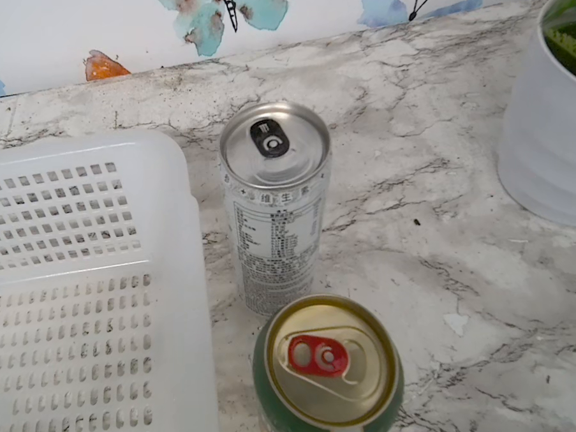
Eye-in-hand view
Q1. How far is the slim silver can at (274, 213) from pixel (83, 258)? (Unit: cm) Answer in JSON.
A1. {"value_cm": 19.1}

Q2. In this picture, how far from the camera is pixel (508, 256)? (Unit: cm) Answer in JSON.
A2. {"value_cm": 35.5}

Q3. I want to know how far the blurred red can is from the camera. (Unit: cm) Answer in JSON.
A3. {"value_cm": null}

Q4. how far away is pixel (274, 254) from the camera in this shot
(Unit: cm) Answer in JSON.
A4. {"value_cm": 23.9}

